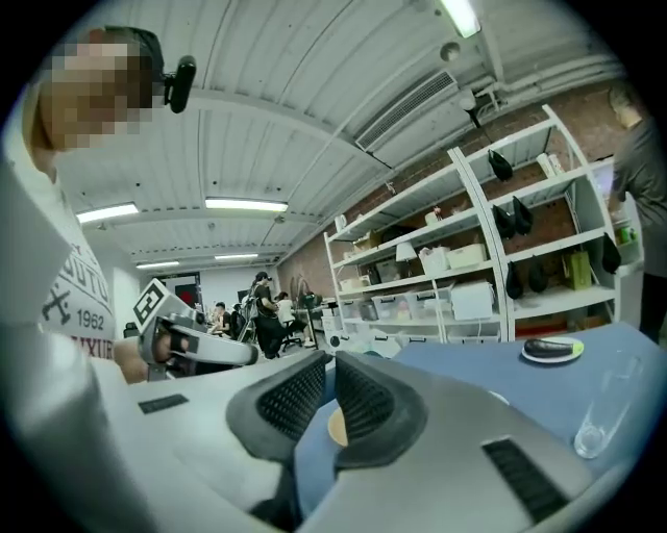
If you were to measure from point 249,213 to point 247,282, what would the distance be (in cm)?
325.9

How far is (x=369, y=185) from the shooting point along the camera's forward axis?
2239mm

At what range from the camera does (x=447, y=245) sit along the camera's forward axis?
5.250 feet

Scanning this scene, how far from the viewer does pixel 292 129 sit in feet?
4.456

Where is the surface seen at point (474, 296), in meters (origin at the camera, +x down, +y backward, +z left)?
(0.185, -0.913, -1.032)

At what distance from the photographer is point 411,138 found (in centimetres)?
138.7

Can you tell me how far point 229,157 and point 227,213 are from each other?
3.817ft

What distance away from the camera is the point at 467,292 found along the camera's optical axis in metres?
0.954

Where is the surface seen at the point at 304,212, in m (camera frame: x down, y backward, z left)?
(-1.269, -3.285, 0.625)

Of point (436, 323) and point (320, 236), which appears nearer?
point (436, 323)

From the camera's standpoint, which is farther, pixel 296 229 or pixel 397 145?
pixel 296 229

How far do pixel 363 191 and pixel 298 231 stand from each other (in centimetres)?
234.3

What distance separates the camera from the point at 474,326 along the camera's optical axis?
3.302 ft

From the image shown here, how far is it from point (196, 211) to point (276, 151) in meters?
1.751

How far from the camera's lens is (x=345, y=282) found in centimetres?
221.9

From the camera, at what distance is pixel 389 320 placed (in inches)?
63.58
